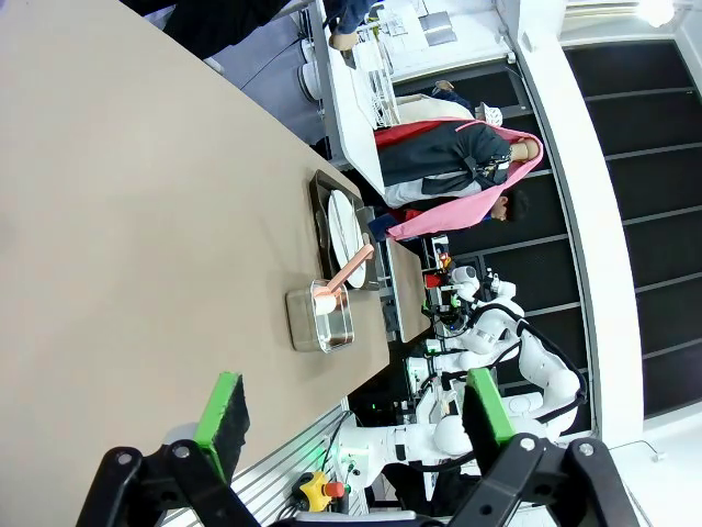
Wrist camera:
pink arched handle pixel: not in the image
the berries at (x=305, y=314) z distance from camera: no berries in this image
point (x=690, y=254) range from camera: 12.2 ft
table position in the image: (x=133, y=220)
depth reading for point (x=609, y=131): 13.3 ft
